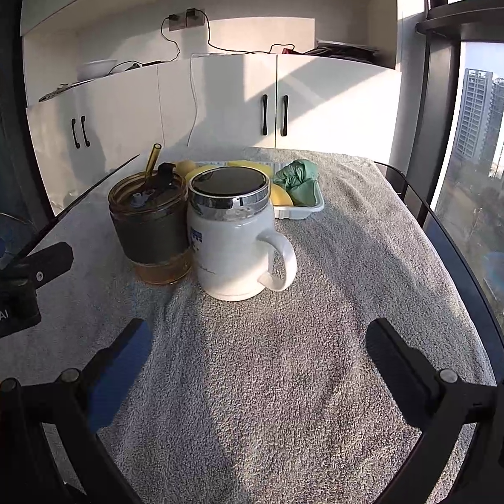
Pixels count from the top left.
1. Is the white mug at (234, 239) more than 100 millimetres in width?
No
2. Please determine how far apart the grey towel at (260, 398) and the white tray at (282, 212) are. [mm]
265
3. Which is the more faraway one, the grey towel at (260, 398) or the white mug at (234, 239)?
white mug
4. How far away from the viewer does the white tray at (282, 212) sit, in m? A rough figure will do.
0.38
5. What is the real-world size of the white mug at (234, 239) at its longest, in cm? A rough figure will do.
13
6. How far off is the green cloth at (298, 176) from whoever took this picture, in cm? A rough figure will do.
42
